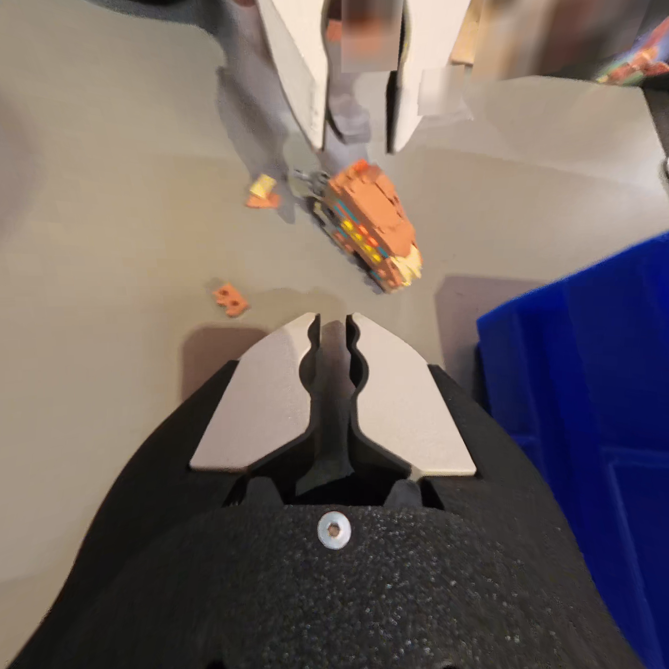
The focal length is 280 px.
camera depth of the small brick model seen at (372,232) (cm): 15
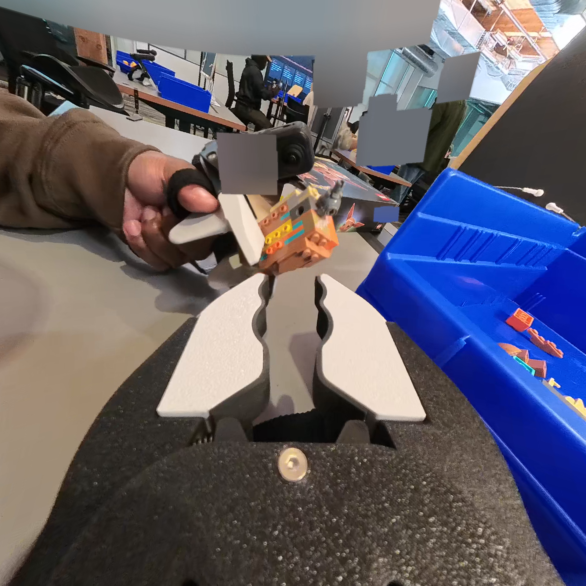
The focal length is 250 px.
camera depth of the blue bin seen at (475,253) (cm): 19
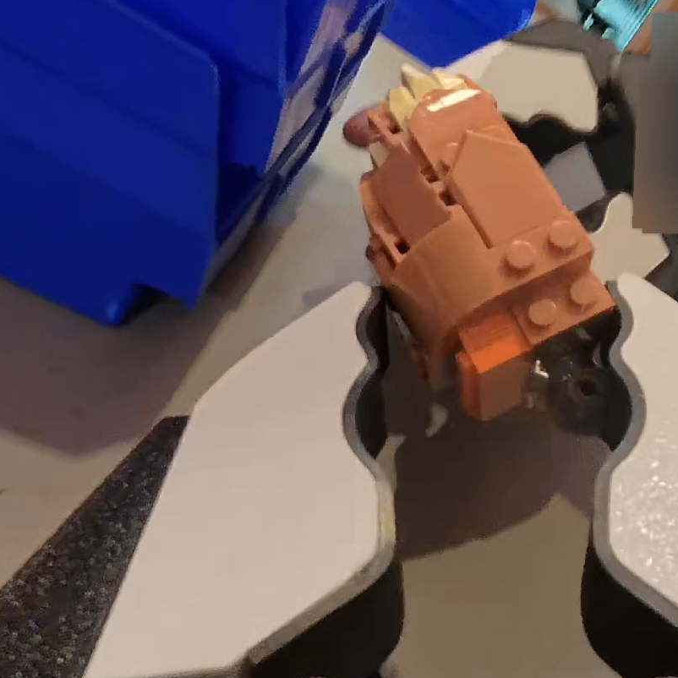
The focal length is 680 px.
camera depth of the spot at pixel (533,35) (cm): 20
